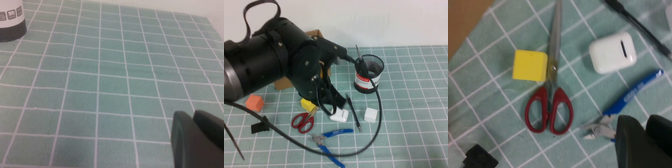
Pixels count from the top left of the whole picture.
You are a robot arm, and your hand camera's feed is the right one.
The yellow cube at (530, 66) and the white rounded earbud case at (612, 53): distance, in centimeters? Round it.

10 cm

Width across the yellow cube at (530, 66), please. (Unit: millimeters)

39 mm

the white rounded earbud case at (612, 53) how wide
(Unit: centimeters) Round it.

5 cm

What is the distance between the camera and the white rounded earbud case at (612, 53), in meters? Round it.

0.25 m

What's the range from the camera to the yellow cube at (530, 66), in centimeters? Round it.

25 cm

